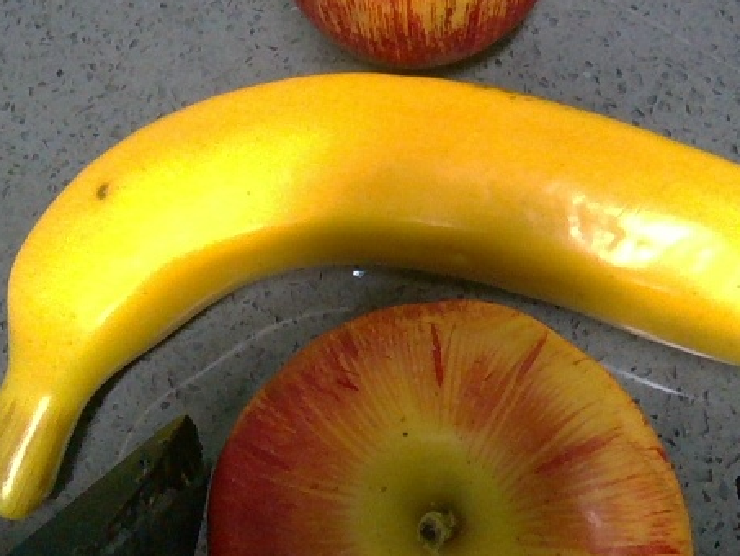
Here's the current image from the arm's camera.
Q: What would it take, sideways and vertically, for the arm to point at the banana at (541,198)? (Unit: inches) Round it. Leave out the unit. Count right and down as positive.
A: +1, -1
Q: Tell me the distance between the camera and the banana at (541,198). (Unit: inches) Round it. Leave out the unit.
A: 5
